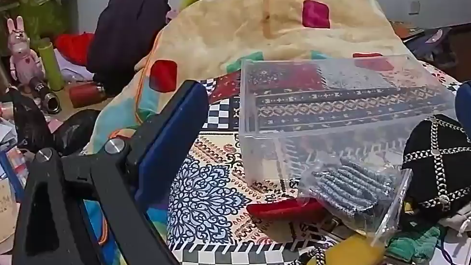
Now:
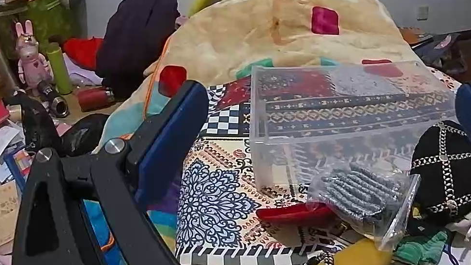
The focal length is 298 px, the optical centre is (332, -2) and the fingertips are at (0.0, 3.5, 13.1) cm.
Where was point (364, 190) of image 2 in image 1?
[355, 185]
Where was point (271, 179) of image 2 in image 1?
[262, 174]
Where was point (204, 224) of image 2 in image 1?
[194, 220]
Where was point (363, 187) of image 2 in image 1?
[354, 182]
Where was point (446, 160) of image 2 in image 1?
[438, 155]
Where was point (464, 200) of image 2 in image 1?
[457, 195]
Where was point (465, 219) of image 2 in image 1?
[458, 214]
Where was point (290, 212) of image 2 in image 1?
[280, 208]
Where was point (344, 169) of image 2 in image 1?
[335, 164]
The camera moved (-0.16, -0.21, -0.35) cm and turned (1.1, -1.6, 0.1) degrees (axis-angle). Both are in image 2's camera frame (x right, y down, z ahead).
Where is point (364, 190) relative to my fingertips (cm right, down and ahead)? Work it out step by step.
Same point in image 1: (355, 185)
Lens distortion: too large to triangulate
Estimated depth ≈ 21.5 cm
Right of the camera ≈ 2.8 cm
Down from the camera ≈ 16.4 cm
Offset = (right, down, depth) − fingertips = (2.8, 16.4, 21.5) − (0.0, 3.5, 13.1) = (2.8, 12.9, 8.4) cm
Between the fingers? no
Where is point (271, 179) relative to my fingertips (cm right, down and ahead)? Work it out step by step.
Same point in image 1: (262, 174)
Lens distortion: too large to triangulate
Estimated depth ≈ 26.6 cm
Right of the camera ≈ -6.4 cm
Down from the camera ≈ 19.0 cm
Offset = (right, down, depth) − fingertips = (-6.4, 19.0, 26.6) − (0.0, 3.5, 13.1) = (-6.4, 15.5, 13.5) cm
Between the fingers? no
